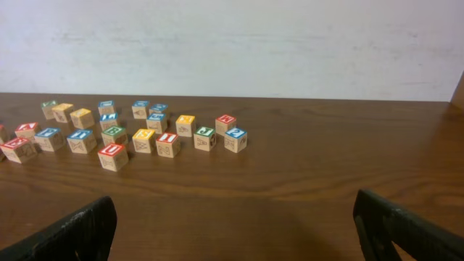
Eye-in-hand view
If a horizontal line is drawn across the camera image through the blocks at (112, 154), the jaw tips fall below it.
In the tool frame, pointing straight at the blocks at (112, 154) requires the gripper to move down.
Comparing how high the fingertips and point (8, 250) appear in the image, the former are higher.
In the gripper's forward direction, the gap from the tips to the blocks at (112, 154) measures 23.5 centimeters.
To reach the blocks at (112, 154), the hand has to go left.
